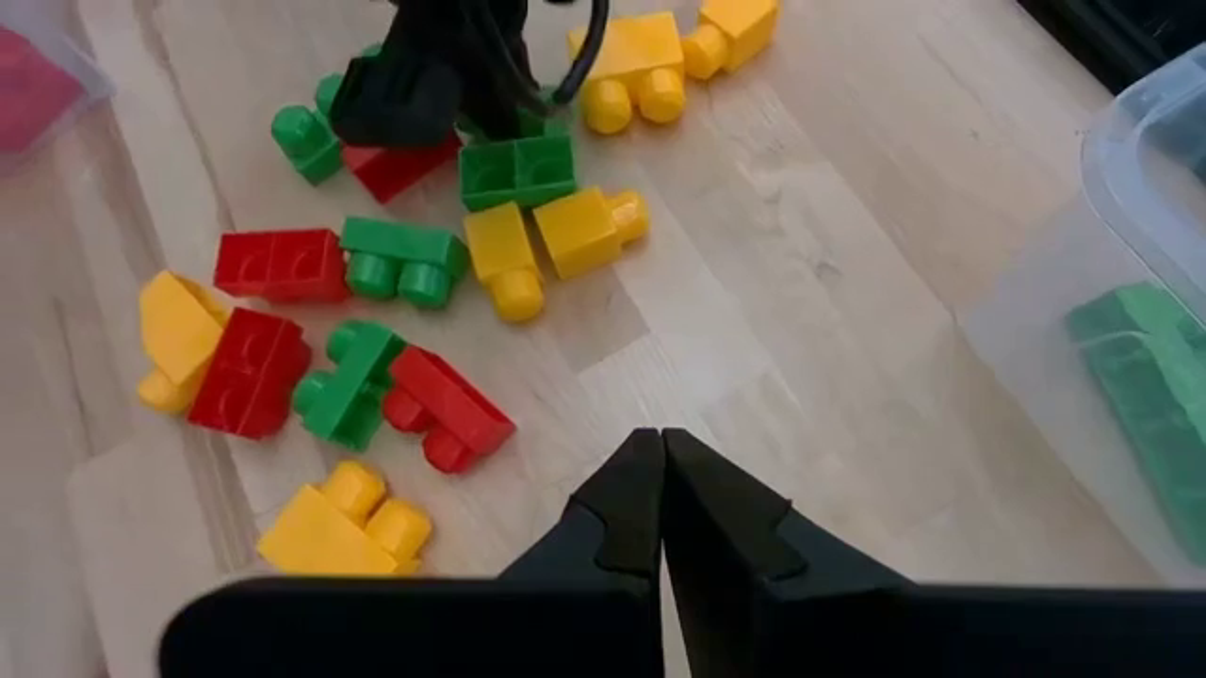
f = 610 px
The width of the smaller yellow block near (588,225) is 6 cm.
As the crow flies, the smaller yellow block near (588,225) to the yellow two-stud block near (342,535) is 19 cm.
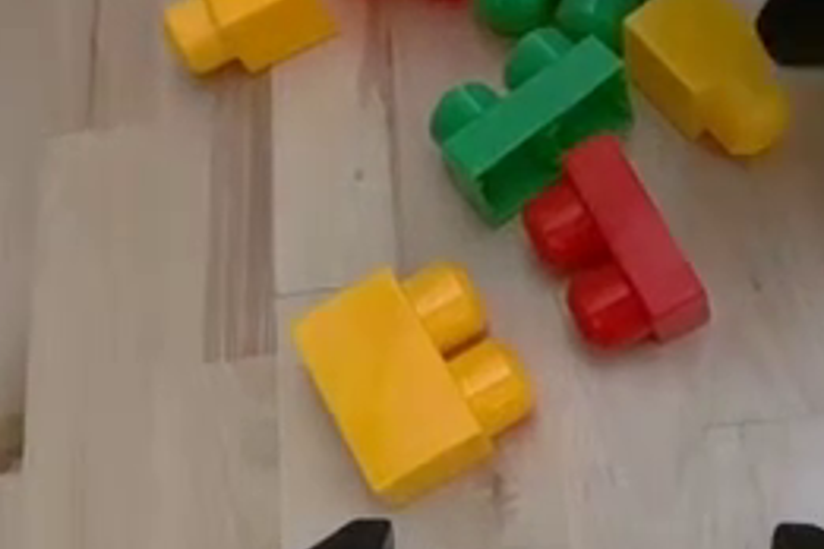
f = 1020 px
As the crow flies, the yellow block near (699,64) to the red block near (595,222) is 6 cm.
